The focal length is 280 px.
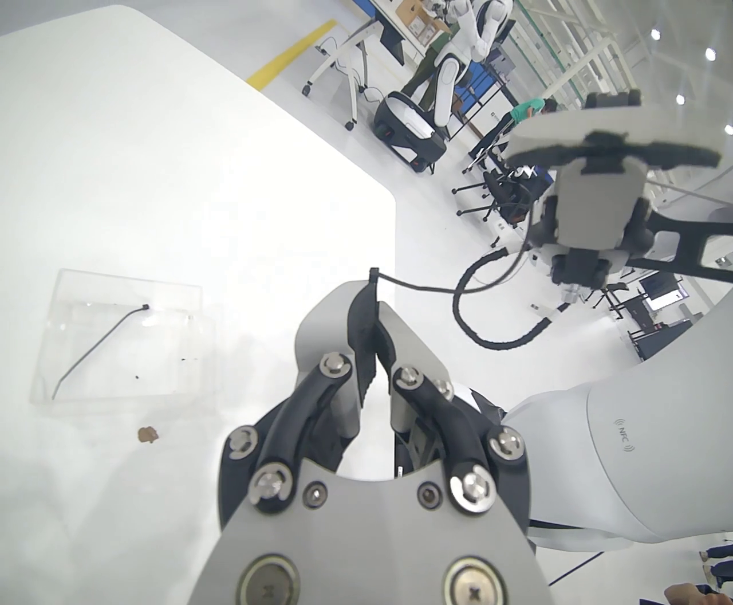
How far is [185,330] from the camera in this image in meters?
0.247

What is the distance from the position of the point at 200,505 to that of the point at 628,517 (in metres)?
0.471

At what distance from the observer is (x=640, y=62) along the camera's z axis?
3.705m

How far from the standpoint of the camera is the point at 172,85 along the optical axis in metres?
0.366

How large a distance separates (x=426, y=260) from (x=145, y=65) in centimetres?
192.1

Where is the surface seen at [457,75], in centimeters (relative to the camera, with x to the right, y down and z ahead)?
(69.4, -186.4, 215.3)

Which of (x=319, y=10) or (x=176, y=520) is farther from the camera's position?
(x=319, y=10)

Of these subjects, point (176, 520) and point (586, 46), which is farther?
point (586, 46)

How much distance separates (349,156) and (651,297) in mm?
5030

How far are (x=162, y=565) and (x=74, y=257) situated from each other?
0.247 meters

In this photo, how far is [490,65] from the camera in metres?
3.614

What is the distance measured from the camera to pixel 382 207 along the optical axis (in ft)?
1.935

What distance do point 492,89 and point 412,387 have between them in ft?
17.203

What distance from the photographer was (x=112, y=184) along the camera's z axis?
259 mm

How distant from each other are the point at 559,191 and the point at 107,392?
298mm

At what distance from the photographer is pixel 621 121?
0.071 metres

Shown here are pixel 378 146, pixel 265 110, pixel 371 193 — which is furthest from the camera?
pixel 378 146

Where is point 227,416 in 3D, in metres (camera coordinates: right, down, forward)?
(-0.129, 0.101, 0.238)

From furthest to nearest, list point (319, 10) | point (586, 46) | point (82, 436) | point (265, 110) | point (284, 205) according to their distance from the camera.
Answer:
point (586, 46), point (319, 10), point (265, 110), point (284, 205), point (82, 436)

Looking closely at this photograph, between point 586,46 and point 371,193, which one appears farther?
point 586,46

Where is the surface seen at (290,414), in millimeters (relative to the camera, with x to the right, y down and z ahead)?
(-23, 32, 77)

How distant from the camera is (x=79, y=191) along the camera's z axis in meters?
0.237

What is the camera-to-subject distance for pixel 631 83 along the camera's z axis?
392.3 cm
